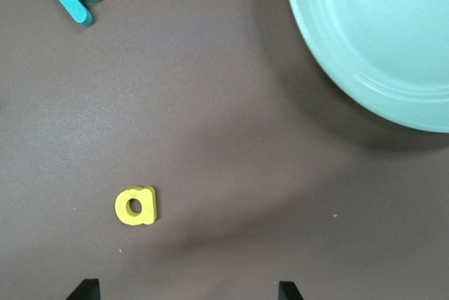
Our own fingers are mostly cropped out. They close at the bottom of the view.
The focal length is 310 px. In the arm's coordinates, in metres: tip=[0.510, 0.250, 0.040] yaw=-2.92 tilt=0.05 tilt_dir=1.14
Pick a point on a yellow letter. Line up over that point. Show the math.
Yellow letter: at (145, 195)
Going straight down, the gripper lands at: (197, 254)
Offset right in the image ≈ -0.031 m
Offset up in the image ≈ 0.043 m
Image right, in the arm's axes = (cos(yaw), sin(yaw)) = (cos(-2.92), sin(-2.92)) = (-0.976, -0.220)
Image up, in the arm's axes = (-sin(yaw), cos(yaw)) = (0.220, -0.976)
Move = offset right × image right + offset up × image up = -0.031 × (-0.976, -0.220) + 0.043 × (0.220, -0.976) = (0.040, -0.035) m
Goal = tip + move = (0.510, 0.250) + (0.040, -0.035) = (0.550, 0.215) m
Length of the move = √(0.040² + (-0.035)²) = 0.053 m
Lined up to begin with (within 0.02 m)? 0.053 ≥ 0.02, so no
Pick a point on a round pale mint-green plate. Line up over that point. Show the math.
Round pale mint-green plate: at (387, 44)
Going straight down, the gripper lands at: (197, 254)
Offset right in the image ≈ 0.115 m
Offset up in the image ≈ 0.134 m
Image right, in the arm's axes = (cos(yaw), sin(yaw)) = (cos(-2.92), sin(-2.92)) = (-0.976, -0.220)
Image up, in the arm's axes = (-sin(yaw), cos(yaw)) = (0.220, -0.976)
Move = offset right × image right + offset up × image up = 0.115 × (-0.976, -0.220) + 0.134 × (0.220, -0.976) = (-0.083, -0.156) m
Goal = tip + move = (0.510, 0.250) + (-0.083, -0.156) = (0.427, 0.094) m
Length of the move = √((-0.083)² + (-0.156)²) = 0.177 m
Lined up to begin with (within 0.02 m)? 0.177 ≥ 0.02, so no
